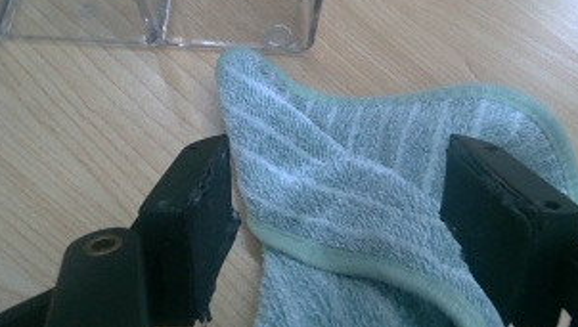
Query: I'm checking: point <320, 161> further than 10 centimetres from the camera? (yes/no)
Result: Yes
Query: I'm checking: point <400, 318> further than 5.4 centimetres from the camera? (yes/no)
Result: Yes
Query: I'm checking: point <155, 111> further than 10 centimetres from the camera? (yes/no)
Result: Yes
